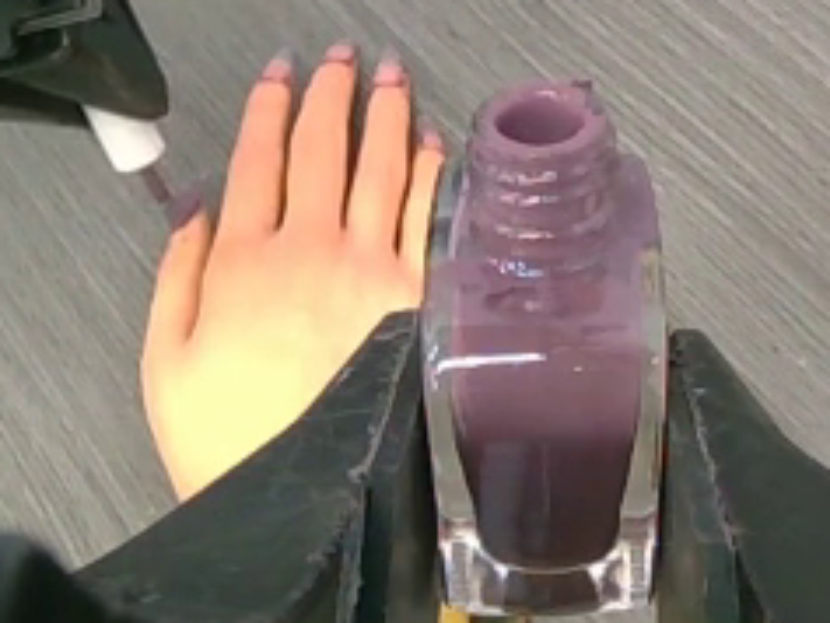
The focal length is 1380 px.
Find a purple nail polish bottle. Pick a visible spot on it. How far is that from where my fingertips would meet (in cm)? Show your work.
Where the fingertips would meet: pixel (557, 363), depth ≈ 14.9 cm
Purple nail polish bottle: pixel (544, 306), depth ≈ 11.2 cm
Ahead = object depth − fingertip depth = 11.2 − 14.9 = -3.7 cm
Right of the fingertips ≈ 0.0 cm
Down from the fingertips ≈ -0.9 cm
Total distance = √(ahead² + right² + down²) = √((-3.7)² + 0.0² + (-0.9)²) = 3.8 cm
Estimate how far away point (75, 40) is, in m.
0.320
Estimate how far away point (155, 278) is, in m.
0.426
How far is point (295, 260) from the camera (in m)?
0.387
